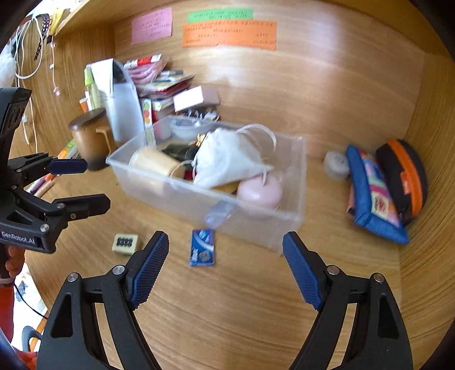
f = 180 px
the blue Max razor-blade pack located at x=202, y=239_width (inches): 1
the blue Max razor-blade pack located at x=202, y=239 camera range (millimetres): 207
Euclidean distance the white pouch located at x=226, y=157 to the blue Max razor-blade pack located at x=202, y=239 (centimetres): 11
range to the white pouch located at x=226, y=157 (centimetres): 22
